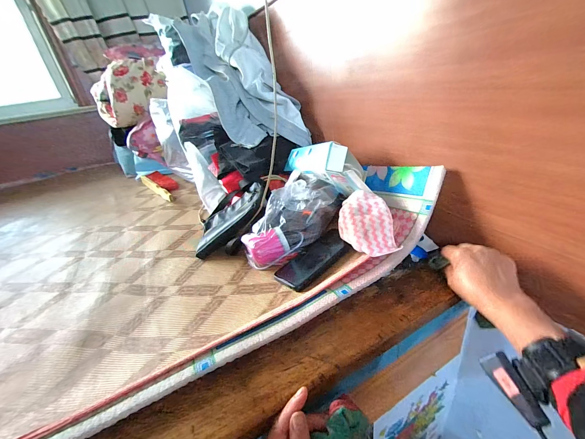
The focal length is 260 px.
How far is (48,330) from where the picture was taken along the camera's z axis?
476 mm

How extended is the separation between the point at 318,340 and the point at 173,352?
0.679 ft

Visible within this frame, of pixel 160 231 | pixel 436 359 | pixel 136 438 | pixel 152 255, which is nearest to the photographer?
pixel 136 438

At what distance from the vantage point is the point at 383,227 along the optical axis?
444mm

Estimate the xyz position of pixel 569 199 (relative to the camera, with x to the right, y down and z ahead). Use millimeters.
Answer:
(332, -24, 312)

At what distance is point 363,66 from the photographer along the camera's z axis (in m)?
0.507

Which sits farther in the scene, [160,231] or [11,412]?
[160,231]

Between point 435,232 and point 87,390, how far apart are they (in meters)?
0.594

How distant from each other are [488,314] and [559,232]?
139mm

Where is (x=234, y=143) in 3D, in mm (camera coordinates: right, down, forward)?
(-168, -218, 747)

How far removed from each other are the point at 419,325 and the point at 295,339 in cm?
18.0

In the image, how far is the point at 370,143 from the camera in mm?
567

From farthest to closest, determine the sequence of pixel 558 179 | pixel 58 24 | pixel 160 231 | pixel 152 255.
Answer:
pixel 58 24
pixel 160 231
pixel 152 255
pixel 558 179

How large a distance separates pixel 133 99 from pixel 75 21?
2.056 ft

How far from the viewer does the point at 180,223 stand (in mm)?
767

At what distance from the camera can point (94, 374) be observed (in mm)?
370

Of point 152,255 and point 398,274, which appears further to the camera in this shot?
point 152,255

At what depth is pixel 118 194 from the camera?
3.436 feet

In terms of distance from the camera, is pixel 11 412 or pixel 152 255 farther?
pixel 152 255

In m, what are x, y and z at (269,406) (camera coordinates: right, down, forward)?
(-0.025, 0.207, 0.288)

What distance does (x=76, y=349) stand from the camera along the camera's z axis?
0.406 m

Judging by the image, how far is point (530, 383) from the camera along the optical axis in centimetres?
27.2

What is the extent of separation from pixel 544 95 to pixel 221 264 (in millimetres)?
562
